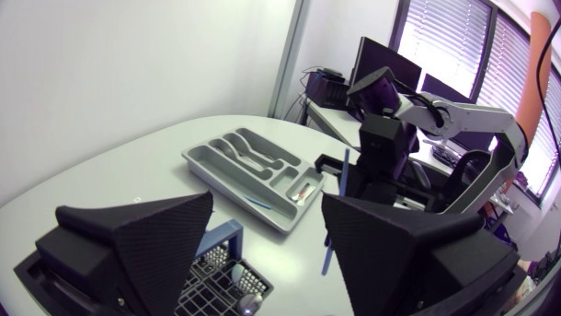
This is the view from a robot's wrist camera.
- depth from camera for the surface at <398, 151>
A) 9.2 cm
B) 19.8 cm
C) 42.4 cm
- B) 19.8 cm
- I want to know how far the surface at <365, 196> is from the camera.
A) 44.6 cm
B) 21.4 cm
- B) 21.4 cm
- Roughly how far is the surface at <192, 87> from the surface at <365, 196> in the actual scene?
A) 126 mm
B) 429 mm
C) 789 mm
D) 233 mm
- C) 789 mm
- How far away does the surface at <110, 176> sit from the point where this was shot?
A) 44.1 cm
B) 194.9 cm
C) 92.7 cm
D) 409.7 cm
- A) 44.1 cm
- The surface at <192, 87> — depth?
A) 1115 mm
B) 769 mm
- B) 769 mm
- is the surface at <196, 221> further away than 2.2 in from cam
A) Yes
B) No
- A) Yes
